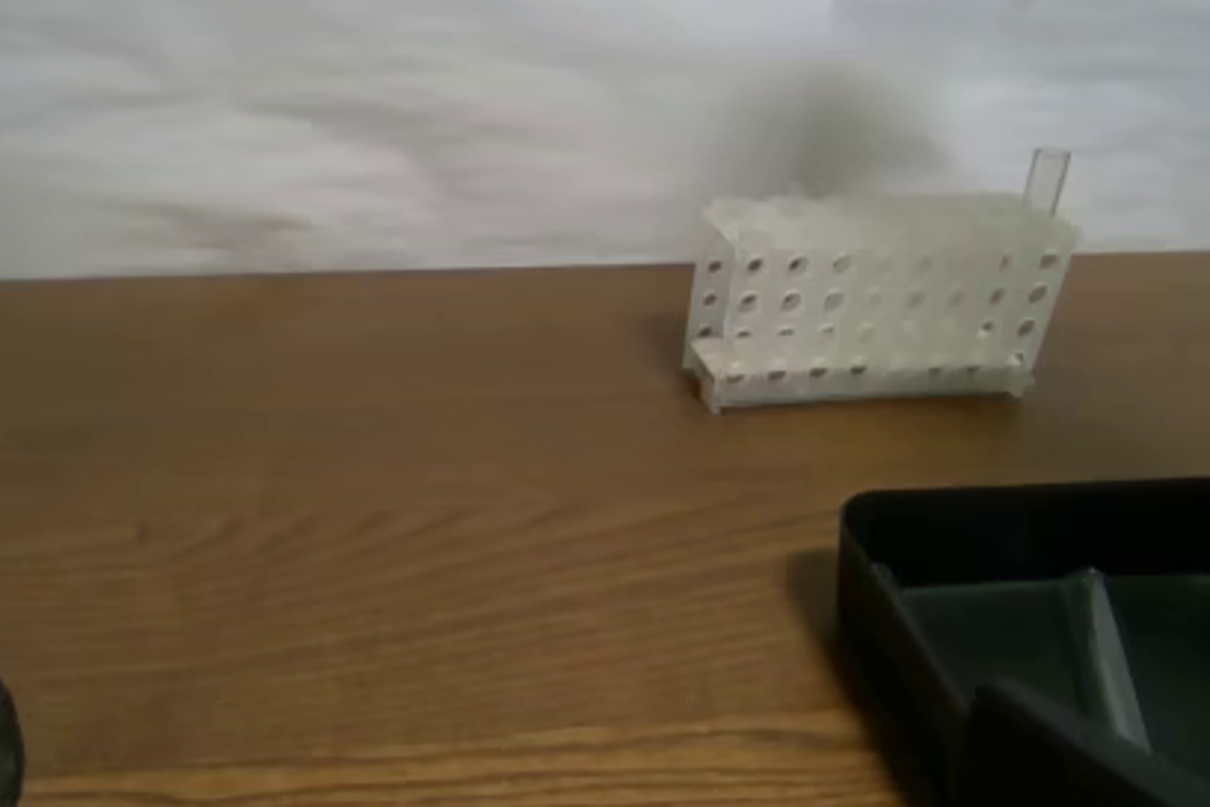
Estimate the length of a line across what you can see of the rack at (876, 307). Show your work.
True size ≈ 18.8 cm
Edges: (691, 289), (1064, 271)
Size in pixels = √((1064 − 691)² + (289 − 271)²) = 373 px
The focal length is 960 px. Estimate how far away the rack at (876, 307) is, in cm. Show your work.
Depth = focal length × true size / size in pixels = 960 × 18.8 / 373 = 48.4 cm
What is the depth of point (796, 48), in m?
0.596
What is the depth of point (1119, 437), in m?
0.480
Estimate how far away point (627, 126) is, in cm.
60.9
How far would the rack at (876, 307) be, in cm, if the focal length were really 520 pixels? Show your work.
Depth = focal length × true size / size in pixels = 520 × 18.8 / 373 = 26.2 cm
